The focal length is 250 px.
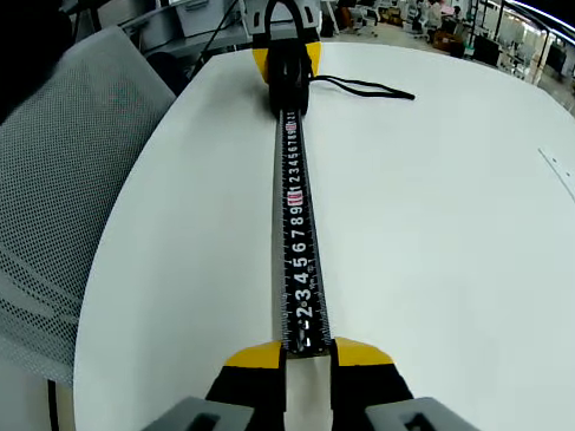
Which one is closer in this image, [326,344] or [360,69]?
[326,344]

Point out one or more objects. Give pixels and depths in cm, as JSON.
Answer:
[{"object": "blade", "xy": [298, 216], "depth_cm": 17.3}]

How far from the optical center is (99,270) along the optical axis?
0.174m

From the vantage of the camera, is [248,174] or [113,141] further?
[113,141]

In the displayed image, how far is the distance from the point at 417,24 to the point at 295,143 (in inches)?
226.34

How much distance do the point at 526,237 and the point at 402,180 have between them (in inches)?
5.54

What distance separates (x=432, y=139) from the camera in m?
0.241

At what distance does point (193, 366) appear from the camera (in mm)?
127

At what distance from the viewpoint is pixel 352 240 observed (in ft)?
0.568

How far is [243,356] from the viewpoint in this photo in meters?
0.084

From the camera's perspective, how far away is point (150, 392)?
0.115 meters

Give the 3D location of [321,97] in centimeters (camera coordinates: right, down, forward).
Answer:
(4.3, -16.1, 30.9)

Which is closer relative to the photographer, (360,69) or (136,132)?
(136,132)

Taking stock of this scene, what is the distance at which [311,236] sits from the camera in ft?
0.531

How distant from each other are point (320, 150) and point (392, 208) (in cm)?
9.2

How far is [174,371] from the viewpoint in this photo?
125 millimetres

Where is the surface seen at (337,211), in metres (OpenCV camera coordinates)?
(0.038, -0.003, 0.190)

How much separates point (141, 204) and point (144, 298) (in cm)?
10.0
